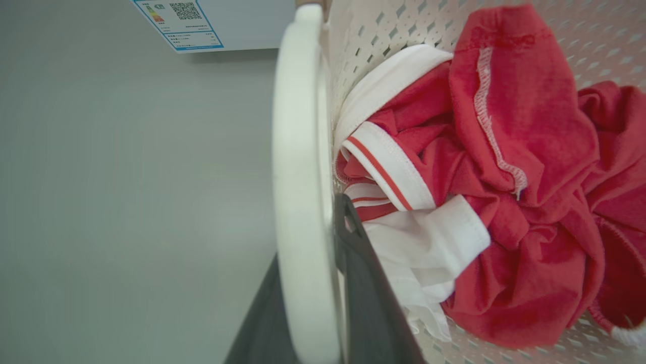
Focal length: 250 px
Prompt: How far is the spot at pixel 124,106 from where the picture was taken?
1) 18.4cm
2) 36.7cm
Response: 2

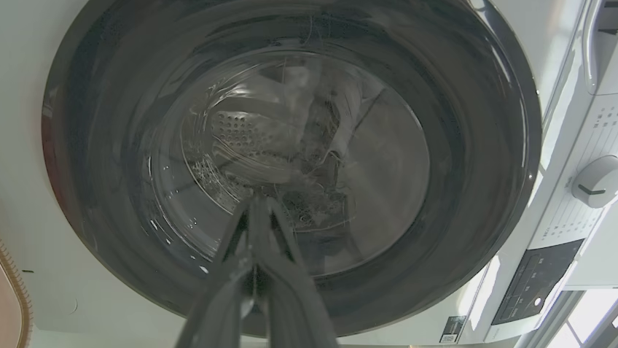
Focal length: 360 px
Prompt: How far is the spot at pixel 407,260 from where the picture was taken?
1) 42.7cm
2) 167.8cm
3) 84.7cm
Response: 1

